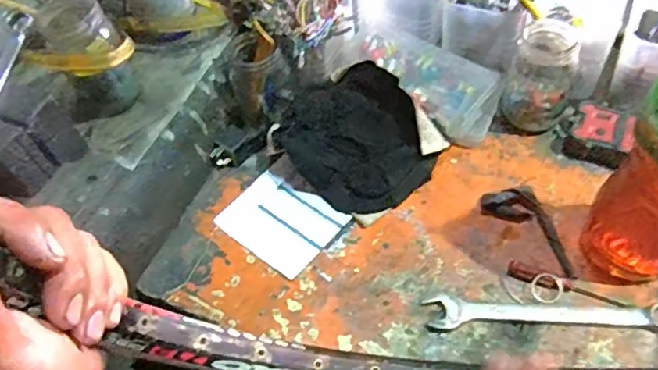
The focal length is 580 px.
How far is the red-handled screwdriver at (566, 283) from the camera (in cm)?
50.0
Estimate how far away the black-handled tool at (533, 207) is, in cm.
53.1
